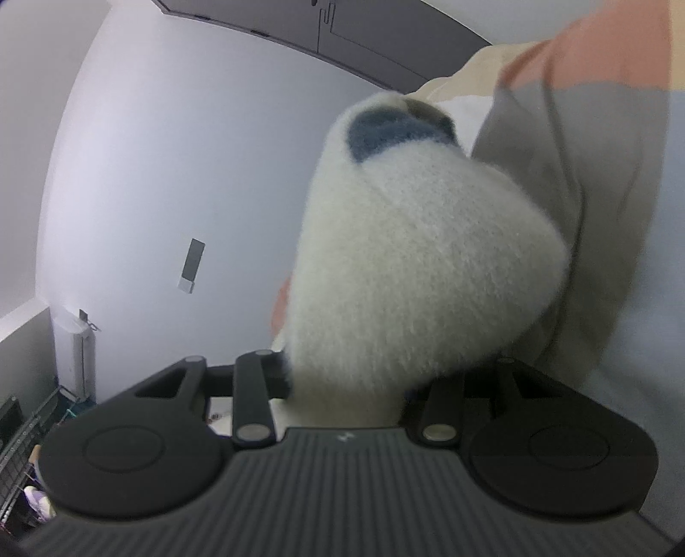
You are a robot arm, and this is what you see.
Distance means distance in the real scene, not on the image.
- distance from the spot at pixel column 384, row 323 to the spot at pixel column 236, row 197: 180 cm.
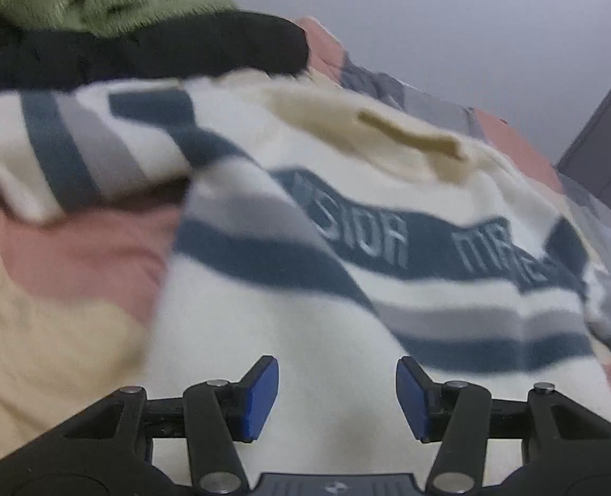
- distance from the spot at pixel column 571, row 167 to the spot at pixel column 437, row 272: 190 cm.
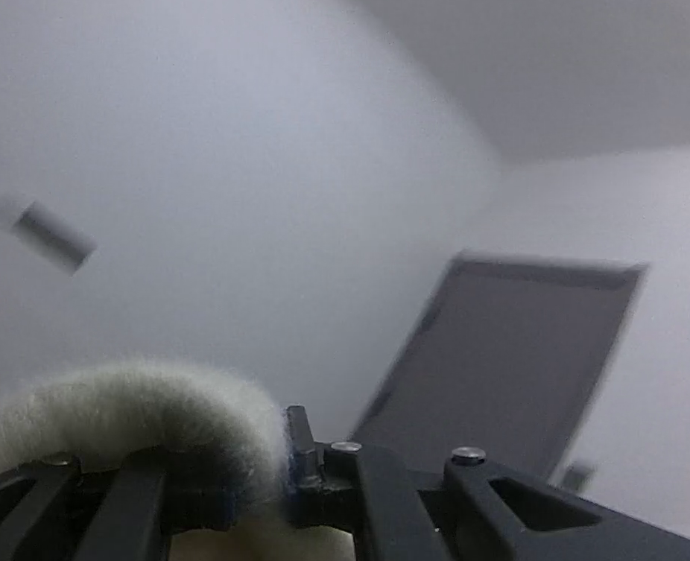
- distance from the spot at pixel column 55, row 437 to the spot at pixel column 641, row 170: 229 cm.
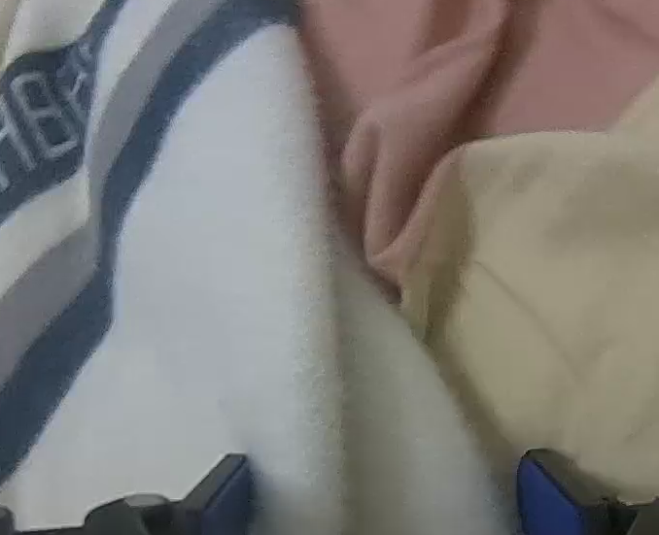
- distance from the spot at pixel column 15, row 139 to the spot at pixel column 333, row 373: 24 cm.
